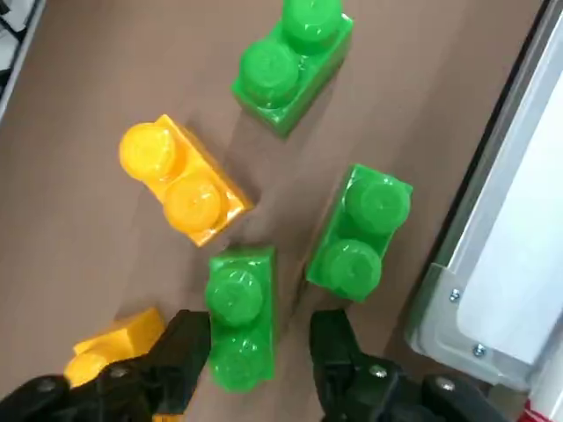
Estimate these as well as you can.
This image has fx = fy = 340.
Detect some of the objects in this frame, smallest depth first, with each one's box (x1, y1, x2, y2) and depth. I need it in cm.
- green toy block: [306, 164, 413, 302], 14.6 cm
- green toy block: [231, 0, 354, 136], 14.7 cm
- yellow toy block: [120, 115, 252, 246], 15.1 cm
- green toy block: [205, 248, 274, 392], 15.2 cm
- yellow toy block: [64, 308, 165, 388], 17.8 cm

